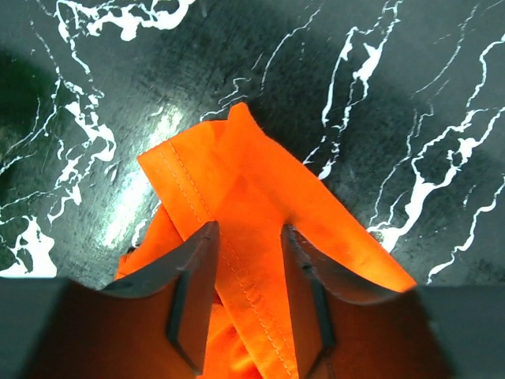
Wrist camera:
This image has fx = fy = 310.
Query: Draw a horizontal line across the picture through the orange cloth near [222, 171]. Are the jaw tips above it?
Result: no
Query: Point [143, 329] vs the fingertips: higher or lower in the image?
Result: lower
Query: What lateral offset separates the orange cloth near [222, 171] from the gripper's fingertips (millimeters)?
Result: 13 mm left
